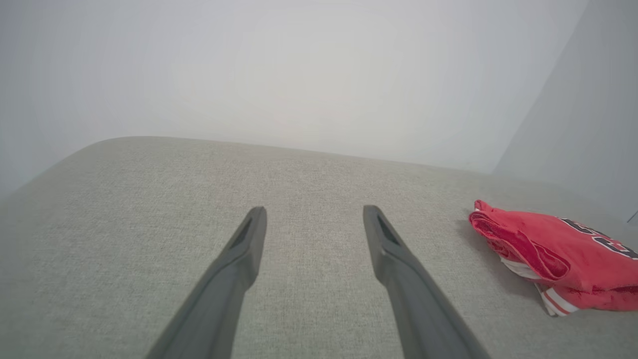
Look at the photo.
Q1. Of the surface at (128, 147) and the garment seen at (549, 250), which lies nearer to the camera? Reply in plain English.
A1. Looks like the garment seen at (549, 250).

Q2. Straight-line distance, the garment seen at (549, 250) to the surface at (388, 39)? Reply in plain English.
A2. approx 515 millimetres

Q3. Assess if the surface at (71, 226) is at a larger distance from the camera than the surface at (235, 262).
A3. Yes.

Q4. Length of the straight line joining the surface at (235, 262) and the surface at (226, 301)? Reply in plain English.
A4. Best guess: 12 millimetres.

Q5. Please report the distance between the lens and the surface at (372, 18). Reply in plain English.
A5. The camera is 539 millimetres from the surface at (372, 18).

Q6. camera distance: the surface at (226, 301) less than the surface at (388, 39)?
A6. Yes.

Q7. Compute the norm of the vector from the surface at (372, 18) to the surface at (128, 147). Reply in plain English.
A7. It's about 553 millimetres.

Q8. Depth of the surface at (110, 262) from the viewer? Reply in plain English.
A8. It's roughly 210 millimetres from the lens.

